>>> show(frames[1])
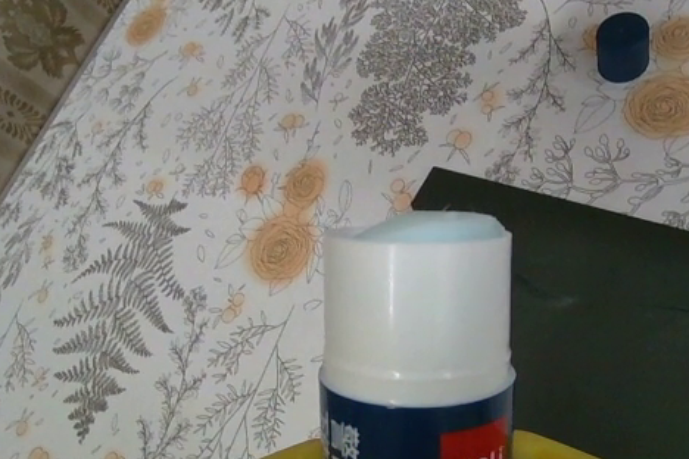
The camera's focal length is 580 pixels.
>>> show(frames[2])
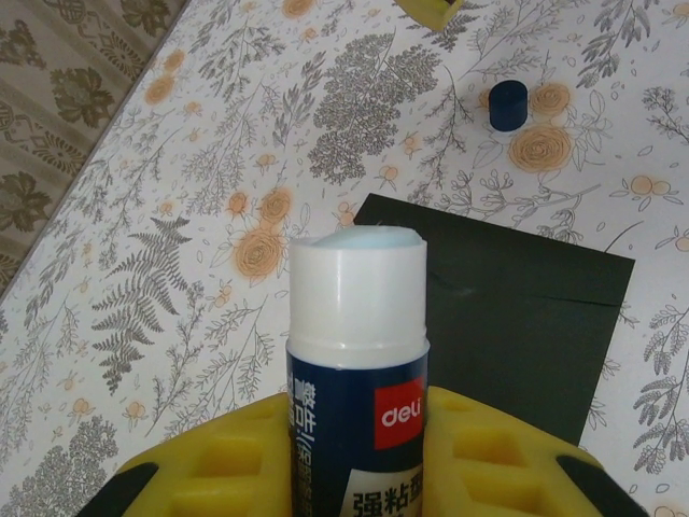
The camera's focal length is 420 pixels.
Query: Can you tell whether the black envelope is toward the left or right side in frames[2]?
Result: right
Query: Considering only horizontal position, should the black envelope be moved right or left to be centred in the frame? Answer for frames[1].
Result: left
